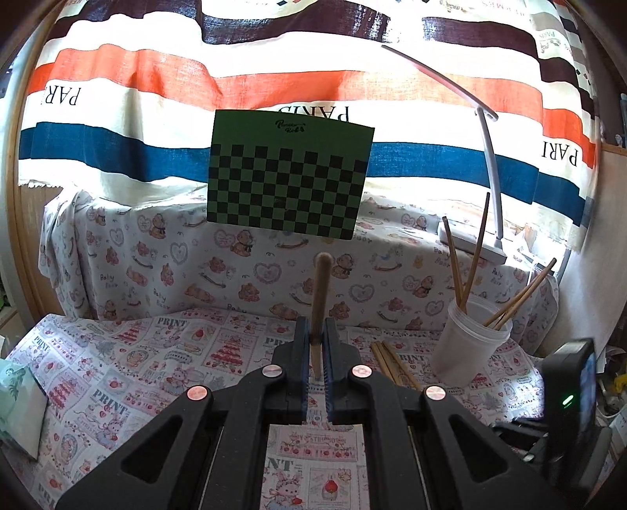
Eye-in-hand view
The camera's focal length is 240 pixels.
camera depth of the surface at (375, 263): 31.7 cm.
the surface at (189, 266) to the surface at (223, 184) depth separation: 6.1 cm.
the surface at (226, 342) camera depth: 28.6 cm.
